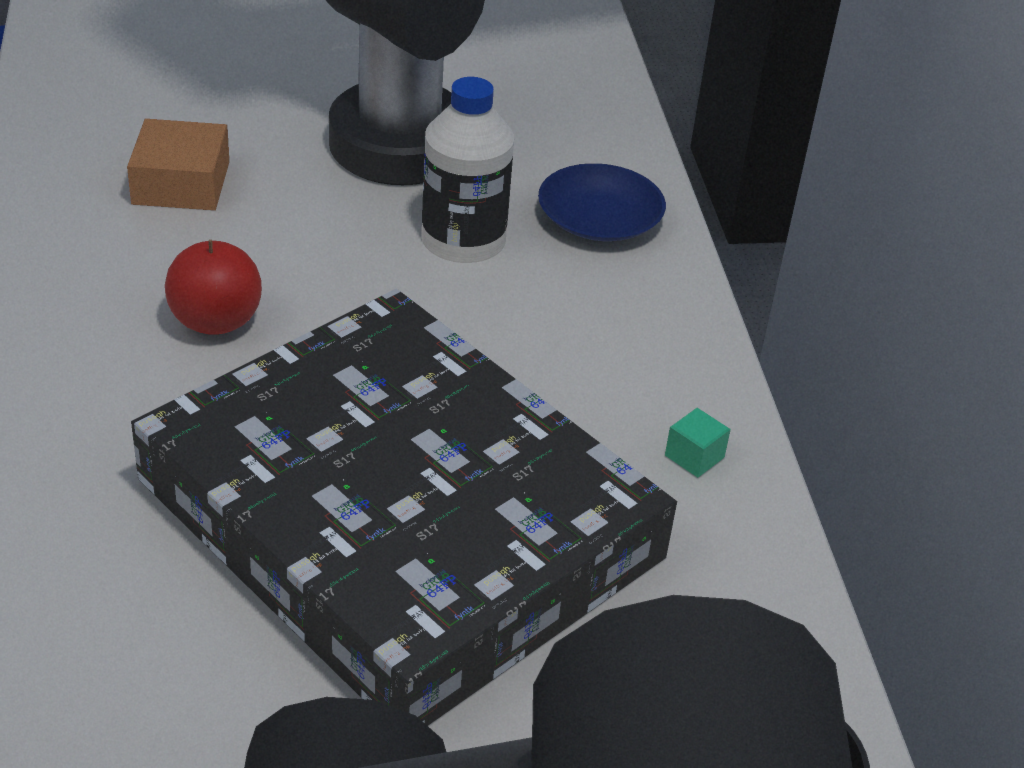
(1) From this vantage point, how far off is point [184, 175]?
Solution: around 1.206 m
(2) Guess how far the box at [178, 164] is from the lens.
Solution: around 1.208 m
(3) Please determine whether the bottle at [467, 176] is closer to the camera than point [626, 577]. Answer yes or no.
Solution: no
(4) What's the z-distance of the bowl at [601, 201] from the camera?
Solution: around 1.266 m
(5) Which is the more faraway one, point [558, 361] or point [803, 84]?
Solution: point [803, 84]
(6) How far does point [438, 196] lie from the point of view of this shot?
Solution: around 1.169 m
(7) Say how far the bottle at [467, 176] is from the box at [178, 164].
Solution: around 0.229 m
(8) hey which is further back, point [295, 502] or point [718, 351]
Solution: point [718, 351]
